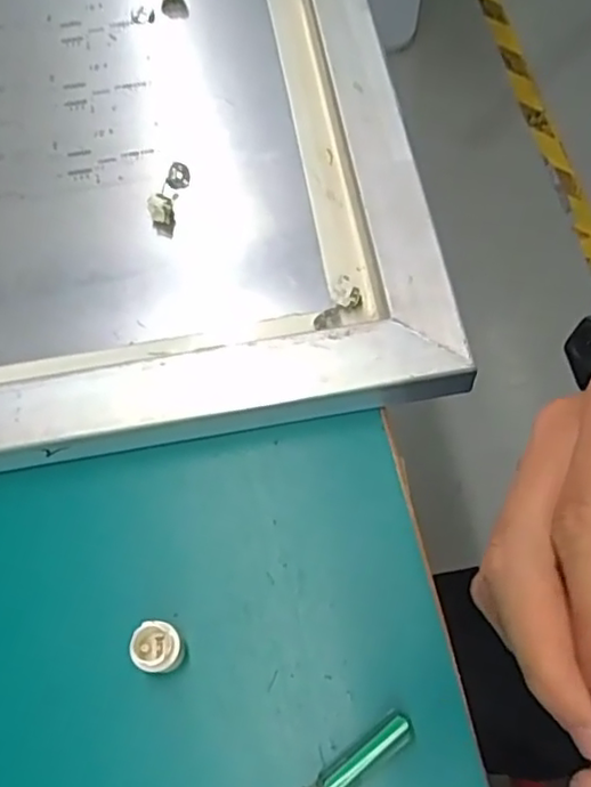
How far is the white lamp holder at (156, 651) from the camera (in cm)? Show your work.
Edge pixels: (128, 647), (184, 647)
Physical span ~ 2.5 cm
Span in pixels = 184 - 128 = 56 px
Focal length ~ 710 px
Distance = focal length * physical span / span in pixels = 710 * 2.5 / 56 = 31.7 cm
